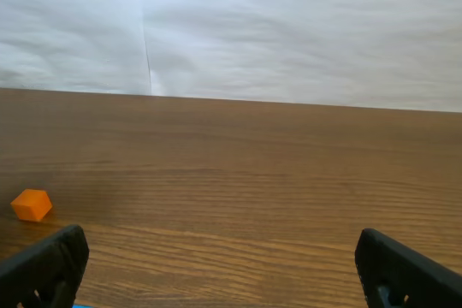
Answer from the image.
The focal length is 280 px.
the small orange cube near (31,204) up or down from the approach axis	Down
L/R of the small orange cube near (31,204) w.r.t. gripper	Left
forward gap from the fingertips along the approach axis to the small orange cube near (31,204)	17.9 centimetres
